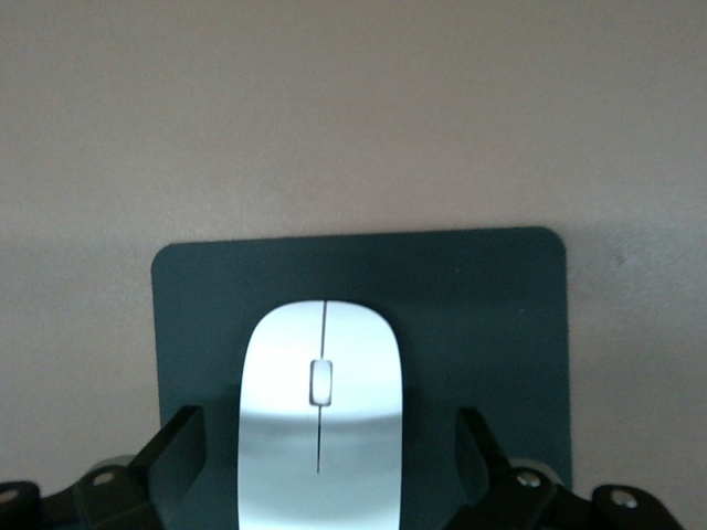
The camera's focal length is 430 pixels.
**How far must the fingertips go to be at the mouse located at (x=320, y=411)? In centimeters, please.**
1.8 cm.

